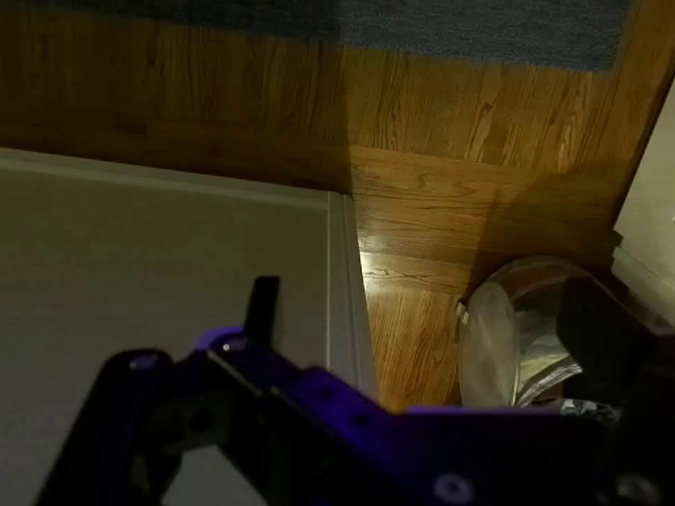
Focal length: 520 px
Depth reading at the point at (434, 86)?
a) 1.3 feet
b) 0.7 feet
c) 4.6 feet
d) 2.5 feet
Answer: c)
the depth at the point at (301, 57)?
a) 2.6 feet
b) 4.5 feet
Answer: b)
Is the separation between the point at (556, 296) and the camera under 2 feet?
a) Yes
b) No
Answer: b)
